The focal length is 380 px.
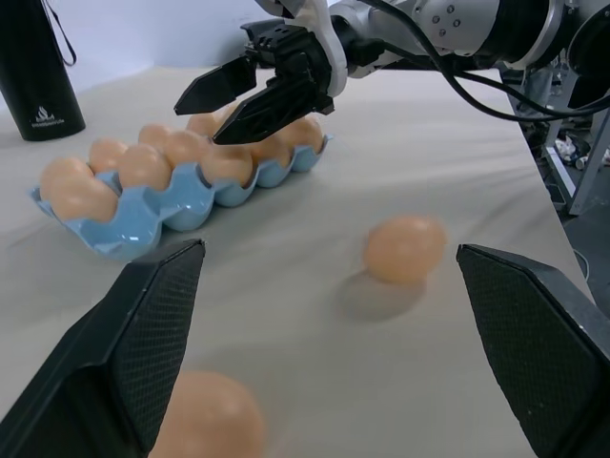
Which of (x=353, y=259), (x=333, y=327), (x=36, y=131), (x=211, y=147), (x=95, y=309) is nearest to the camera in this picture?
(x=95, y=309)

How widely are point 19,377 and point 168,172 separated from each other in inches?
6.42

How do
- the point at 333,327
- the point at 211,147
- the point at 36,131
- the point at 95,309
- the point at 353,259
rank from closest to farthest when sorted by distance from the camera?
the point at 95,309, the point at 333,327, the point at 353,259, the point at 211,147, the point at 36,131

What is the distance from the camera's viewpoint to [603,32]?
0.254m

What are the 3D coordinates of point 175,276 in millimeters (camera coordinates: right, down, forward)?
(-28, 10, 83)

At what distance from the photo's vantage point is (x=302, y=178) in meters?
0.348

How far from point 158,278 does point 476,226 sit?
24.6 centimetres

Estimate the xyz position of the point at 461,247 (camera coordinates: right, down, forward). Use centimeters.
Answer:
(4.4, 0.5, 10.5)

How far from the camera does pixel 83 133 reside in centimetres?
52.2

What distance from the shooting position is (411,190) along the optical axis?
319mm

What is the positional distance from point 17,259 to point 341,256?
23.2 cm

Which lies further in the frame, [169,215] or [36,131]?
[36,131]

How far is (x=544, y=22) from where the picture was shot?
0.859 ft

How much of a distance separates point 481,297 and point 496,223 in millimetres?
201

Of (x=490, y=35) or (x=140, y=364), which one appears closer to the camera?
(x=140, y=364)

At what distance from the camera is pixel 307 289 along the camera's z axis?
0.714 feet

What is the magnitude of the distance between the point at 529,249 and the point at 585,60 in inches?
5.84

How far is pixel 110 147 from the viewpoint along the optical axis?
307 millimetres

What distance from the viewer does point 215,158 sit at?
0.291m

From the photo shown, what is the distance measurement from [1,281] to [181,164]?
0.470ft

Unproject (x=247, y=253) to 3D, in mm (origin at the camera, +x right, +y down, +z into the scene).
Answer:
(-38, 16, 254)

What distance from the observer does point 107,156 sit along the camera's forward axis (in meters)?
0.302

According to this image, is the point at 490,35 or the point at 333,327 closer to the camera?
the point at 333,327
